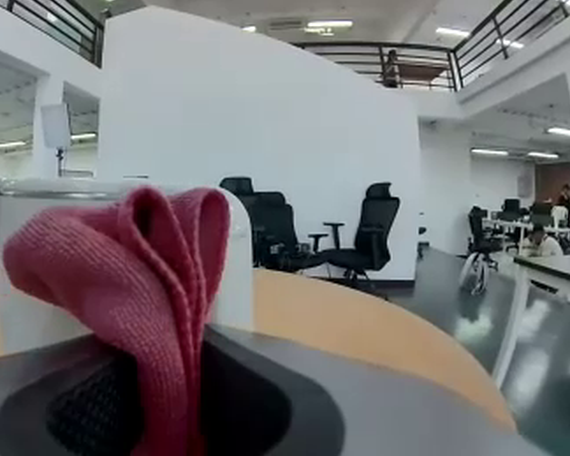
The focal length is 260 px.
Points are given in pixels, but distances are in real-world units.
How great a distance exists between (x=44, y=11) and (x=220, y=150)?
287.6 centimetres

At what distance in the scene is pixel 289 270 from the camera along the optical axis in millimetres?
2349

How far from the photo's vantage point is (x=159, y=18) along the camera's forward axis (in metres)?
2.602

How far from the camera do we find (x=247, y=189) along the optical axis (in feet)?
8.299

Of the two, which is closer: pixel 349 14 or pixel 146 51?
pixel 146 51

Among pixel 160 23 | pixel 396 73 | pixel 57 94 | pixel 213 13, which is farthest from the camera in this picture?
pixel 213 13

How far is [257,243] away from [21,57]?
9.920 feet

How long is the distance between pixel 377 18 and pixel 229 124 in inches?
267.29

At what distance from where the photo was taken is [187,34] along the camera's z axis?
2.667m

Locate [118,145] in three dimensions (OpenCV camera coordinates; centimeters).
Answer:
(-202.7, -104.1, 277.9)

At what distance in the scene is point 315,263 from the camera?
8.013 feet

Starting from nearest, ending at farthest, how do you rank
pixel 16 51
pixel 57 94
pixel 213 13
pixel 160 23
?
pixel 16 51
pixel 57 94
pixel 160 23
pixel 213 13

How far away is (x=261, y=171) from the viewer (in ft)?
9.698

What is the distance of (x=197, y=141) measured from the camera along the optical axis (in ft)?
9.339

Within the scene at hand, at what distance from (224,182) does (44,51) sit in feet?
8.069

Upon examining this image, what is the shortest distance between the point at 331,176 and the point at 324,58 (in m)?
1.370

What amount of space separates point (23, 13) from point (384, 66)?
563.6cm

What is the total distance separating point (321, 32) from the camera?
6.706 metres

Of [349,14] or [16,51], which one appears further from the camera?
[349,14]

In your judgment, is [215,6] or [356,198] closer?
[356,198]

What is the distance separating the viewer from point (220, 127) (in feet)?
9.359

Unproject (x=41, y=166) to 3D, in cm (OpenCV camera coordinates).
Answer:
(-242.9, -60.0, 189.4)

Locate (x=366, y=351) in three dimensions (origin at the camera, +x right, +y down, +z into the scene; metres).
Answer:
(0.162, 0.226, 0.514)
